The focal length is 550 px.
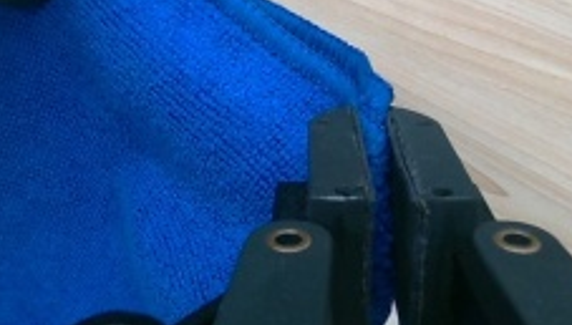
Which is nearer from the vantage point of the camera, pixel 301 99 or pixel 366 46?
pixel 301 99

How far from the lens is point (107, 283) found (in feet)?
0.483

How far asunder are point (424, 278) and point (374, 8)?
0.790 ft

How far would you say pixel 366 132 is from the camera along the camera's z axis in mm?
94

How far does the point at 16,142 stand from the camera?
161mm

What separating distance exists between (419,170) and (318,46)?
37 millimetres

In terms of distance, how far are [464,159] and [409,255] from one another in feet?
0.572

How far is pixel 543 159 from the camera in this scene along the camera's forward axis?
0.238 metres

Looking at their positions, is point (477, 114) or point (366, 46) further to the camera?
point (366, 46)

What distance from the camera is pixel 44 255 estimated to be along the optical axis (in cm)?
16.3

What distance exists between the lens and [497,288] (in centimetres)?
6.0

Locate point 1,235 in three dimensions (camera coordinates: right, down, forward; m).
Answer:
(-0.084, 0.021, 0.170)

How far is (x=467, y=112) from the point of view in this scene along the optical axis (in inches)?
9.97

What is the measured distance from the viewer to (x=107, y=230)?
0.148 meters

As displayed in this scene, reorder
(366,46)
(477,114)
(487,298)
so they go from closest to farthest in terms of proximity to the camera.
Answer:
(487,298) → (477,114) → (366,46)

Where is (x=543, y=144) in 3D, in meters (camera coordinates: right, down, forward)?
(0.117, -0.008, 0.242)

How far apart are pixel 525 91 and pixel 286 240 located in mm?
224

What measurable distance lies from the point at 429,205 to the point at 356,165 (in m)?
0.014

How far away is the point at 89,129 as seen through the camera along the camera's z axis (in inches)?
5.93

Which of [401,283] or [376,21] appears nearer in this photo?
[401,283]

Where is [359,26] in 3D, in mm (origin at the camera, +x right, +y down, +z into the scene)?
(39, -73, 286)

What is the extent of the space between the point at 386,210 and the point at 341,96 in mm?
25

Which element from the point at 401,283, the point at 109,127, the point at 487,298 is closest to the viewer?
the point at 487,298
